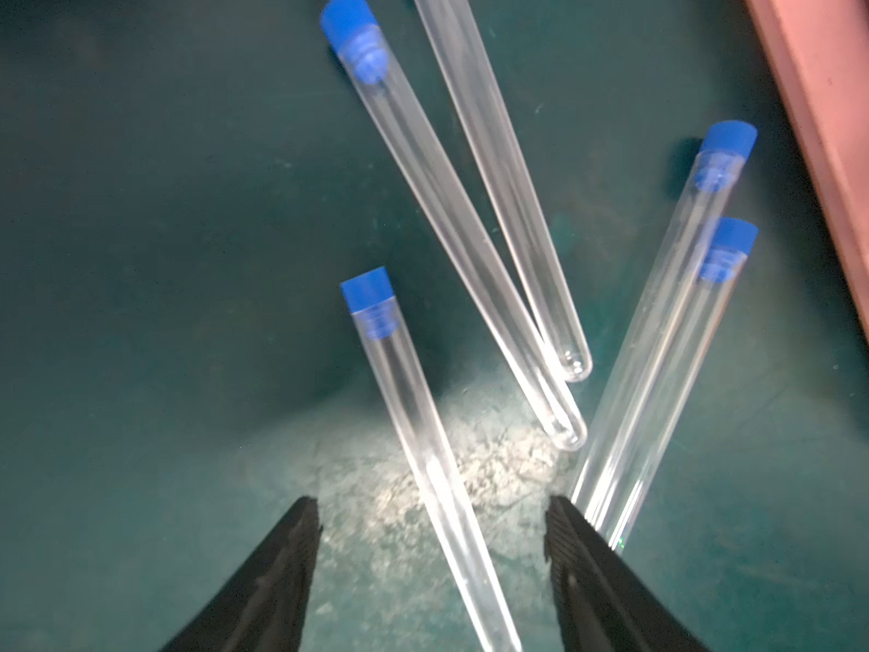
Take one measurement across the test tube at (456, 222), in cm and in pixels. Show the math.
Real size ≈ 1.5 cm
Endpoints: (437, 234), (476, 212)
Apparent size = √((476 − 437)² + (234 − 212)²) = 45 px
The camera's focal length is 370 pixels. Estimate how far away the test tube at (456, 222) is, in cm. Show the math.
Depth = focal length × real size ÷ apparent size = 370 × 1.5 ÷ 45 = 12.3 cm
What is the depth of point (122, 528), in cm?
12.1
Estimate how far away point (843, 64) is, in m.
0.136
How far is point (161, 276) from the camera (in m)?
0.116
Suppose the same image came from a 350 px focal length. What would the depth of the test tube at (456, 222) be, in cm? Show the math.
Depth = focal length × real size ÷ apparent size = 350 × 1.5 ÷ 45 = 11.7 cm
